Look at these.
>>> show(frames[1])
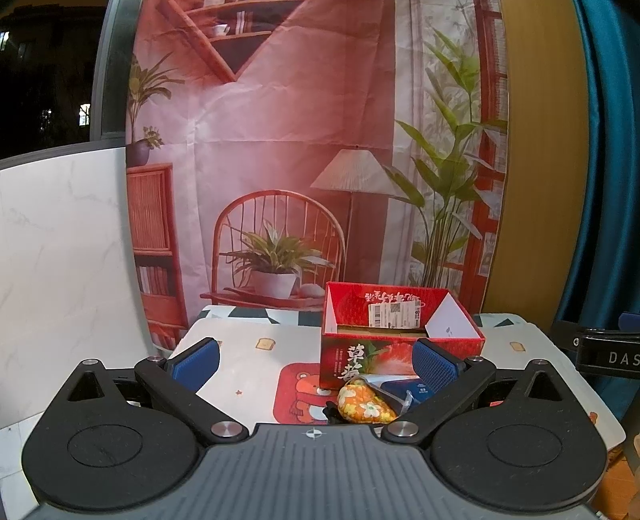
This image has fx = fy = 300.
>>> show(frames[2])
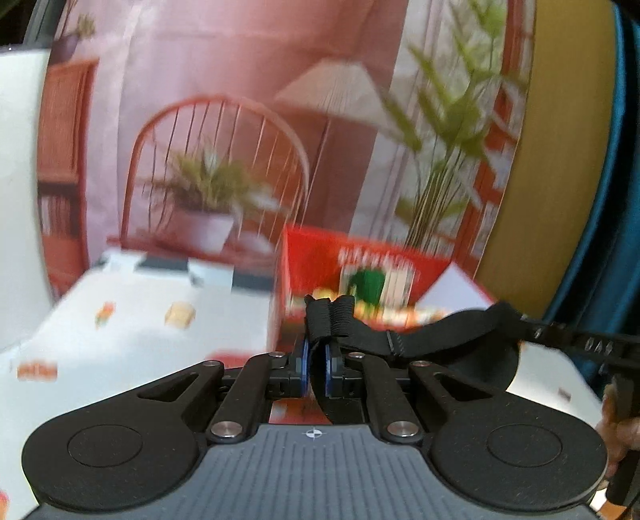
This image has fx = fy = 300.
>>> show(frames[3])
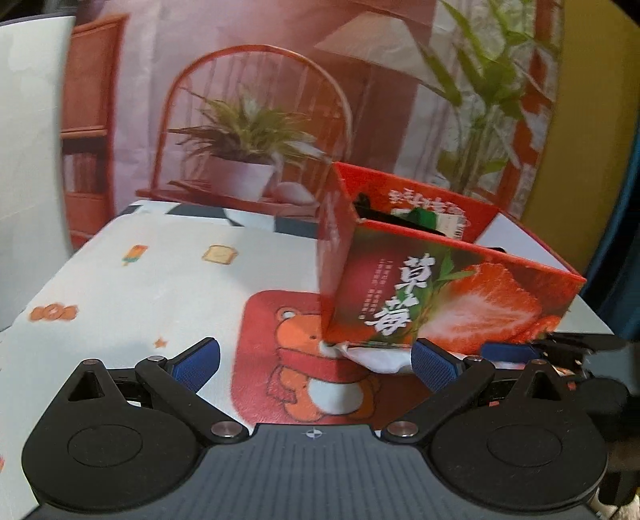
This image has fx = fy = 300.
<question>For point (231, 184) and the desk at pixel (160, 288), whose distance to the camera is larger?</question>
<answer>point (231, 184)</answer>
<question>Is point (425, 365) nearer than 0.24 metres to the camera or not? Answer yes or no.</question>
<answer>yes</answer>
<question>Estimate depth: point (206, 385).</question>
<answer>0.218 metres</answer>
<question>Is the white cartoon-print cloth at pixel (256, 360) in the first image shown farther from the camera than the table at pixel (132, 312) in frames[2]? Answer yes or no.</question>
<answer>yes</answer>
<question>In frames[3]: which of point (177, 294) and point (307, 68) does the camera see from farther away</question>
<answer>point (307, 68)</answer>
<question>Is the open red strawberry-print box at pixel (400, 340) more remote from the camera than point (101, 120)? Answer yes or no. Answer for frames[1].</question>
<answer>no</answer>
